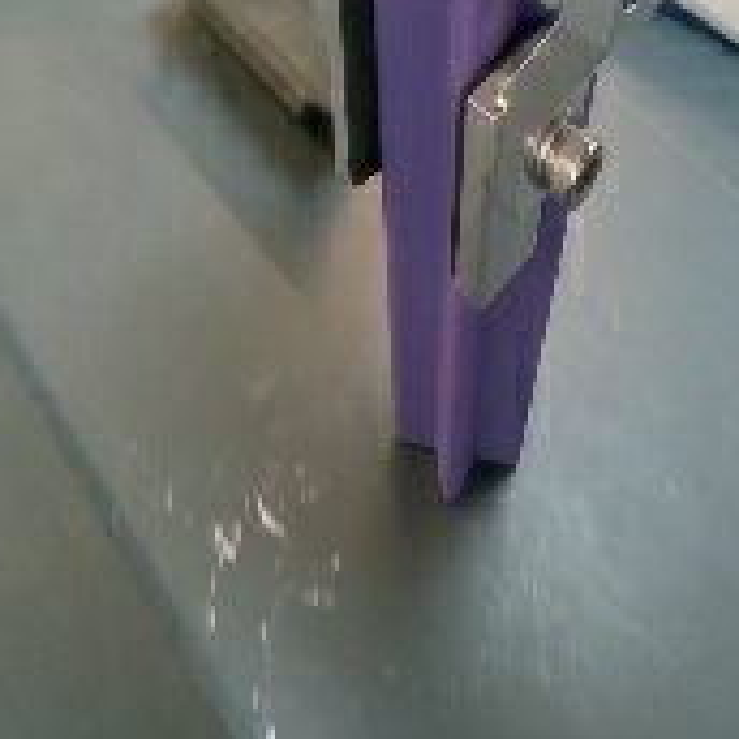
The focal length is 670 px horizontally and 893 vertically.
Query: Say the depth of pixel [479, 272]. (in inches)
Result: 5.3
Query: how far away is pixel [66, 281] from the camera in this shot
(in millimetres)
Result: 268
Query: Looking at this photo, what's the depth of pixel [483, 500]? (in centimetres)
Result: 22.6
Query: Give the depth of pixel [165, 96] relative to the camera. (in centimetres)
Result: 30.6
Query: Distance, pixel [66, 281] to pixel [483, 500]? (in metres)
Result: 0.173
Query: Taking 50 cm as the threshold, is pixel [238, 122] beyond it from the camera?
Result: No
